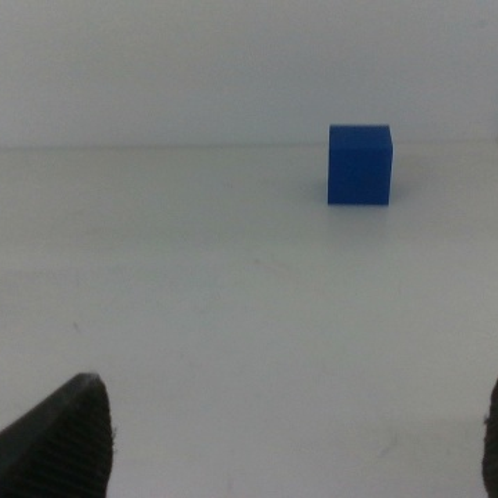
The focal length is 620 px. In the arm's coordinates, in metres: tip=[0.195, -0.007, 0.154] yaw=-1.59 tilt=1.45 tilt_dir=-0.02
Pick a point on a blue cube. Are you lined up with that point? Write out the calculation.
Blue cube: at (358, 165)
Spot straight below the gripper: below the image
Gap right in the image: about 0.065 m
Gap up in the image: about 0.385 m
Image right, in the arm's axes = (cos(yaw), sin(yaw)) = (cos(-1.59), sin(-1.59)) = (-0.019, -1.000)
Image up, in the arm's axes = (-sin(yaw), cos(yaw)) = (1.000, -0.019)
Move = gap right * image right + gap up * image up = 0.065 * (-0.019, -1.000) + 0.385 * (1.000, -0.019) = (0.384, -0.072) m
Goal = tip + move = (0.195, -0.007) + (0.384, -0.072) = (0.579, -0.079) m
Distance to move = sqrt(0.384^2 + (-0.072)^2) = 0.391 m
Lined up (within 0.02 m)? 0.391 >= 0.02, so no
